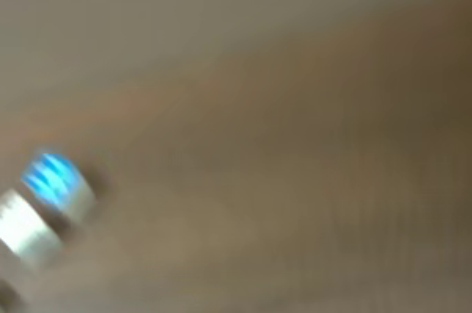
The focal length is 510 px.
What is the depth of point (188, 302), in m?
0.345
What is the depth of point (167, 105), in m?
0.430
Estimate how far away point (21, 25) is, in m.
0.386
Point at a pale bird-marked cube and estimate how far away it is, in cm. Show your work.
Pixel: (13, 219)
Edge pixels: (7, 244), (38, 213)
Apparent span = sqrt((38 - 7)^2 + (244 - 213)^2) = 44 px
Real span: about 3.0 cm
Distance from the camera = focal length * real span / apparent span = 510 * 3.0 / 44 = 34.8 cm
